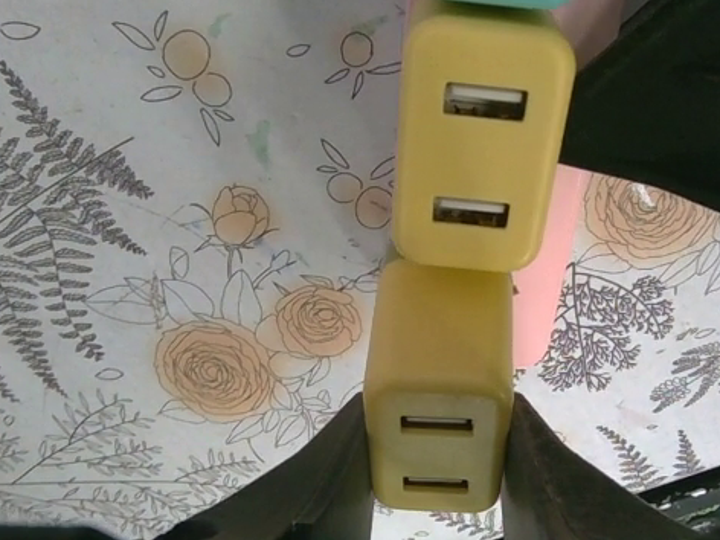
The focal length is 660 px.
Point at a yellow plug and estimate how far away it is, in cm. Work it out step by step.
Location: (488, 66)
Edge pixels: (464, 267), (495, 8)
Span in pixels = √((495 − 464)² + (267 − 8)²) = 261 px
Actual span ≈ 4.0 cm
Depth = focal length × actual span / span in pixels = 660 × 4.0 / 261 = 10.1 cm
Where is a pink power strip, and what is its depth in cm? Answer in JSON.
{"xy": [588, 17], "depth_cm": 13.0}
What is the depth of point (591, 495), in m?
0.087
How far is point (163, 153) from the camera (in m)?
0.177
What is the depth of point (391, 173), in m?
0.180
